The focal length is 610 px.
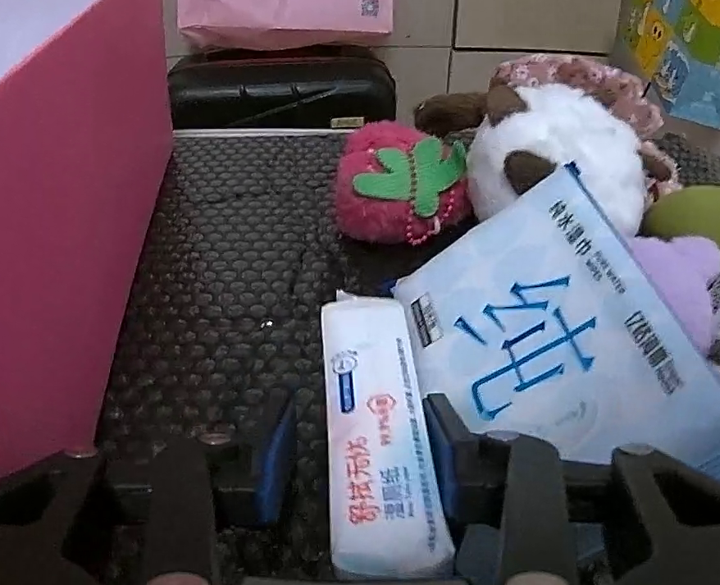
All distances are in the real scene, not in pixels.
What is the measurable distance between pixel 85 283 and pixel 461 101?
0.199 metres

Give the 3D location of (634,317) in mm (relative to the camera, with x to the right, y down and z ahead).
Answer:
(73, 7, 151)

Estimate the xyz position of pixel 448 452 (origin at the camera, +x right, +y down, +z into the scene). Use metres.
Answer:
(0.017, 0.030, 0.113)

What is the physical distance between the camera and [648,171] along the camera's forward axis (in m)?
0.232

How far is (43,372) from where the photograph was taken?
0.431ft

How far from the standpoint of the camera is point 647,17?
0.802 meters

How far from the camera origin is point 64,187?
147mm

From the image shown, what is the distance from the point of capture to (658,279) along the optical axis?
0.189 meters

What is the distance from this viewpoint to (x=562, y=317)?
0.543ft

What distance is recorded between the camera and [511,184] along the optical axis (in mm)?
219

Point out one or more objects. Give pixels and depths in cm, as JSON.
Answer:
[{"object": "large wipes pack", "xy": [559, 329], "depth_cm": 16.3}, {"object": "narrow white tissue pack", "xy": [383, 444], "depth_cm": 11.9}, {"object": "tabletop", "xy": [231, 255], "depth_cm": 25.0}]

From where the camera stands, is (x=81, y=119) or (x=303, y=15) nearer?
(x=81, y=119)

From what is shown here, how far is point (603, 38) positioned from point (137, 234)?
111.8 cm

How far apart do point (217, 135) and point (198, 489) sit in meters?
0.309

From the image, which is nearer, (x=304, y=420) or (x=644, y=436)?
(x=644, y=436)

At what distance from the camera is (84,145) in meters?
0.164

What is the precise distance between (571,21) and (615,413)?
3.628 feet

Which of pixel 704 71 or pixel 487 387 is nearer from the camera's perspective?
pixel 487 387
